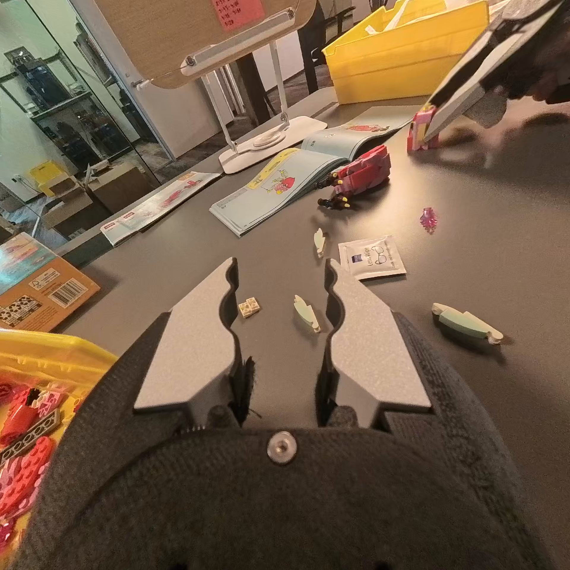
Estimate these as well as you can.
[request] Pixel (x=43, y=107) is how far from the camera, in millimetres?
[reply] Its depth is about 4311 millimetres.
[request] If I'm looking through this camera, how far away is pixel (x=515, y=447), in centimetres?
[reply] 11.3 centimetres from the camera.
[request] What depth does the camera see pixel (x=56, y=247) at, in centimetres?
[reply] Somewhere near 274.2 centimetres.
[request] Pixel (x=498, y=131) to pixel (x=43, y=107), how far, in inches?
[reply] My estimate is 268.5 inches.
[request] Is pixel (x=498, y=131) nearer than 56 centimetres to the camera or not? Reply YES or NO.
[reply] YES
